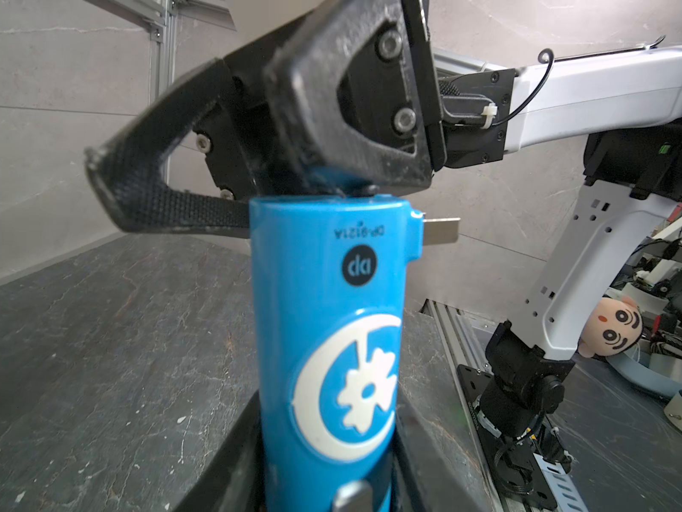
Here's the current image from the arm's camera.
Query: Pixel [153, 488] nearer to the lens than pixel [33, 103]? Yes or no?
Result: Yes.
Query: Pixel [137, 317] — depth?
Result: ~42.0 cm.
Query: Tell me the distance between pixel [33, 103] and pixel [137, 317].
Result: ~33.7 cm.
Query: Between pixel [428, 373] and pixel [153, 488], what's the distance?
Result: ~40.6 cm.
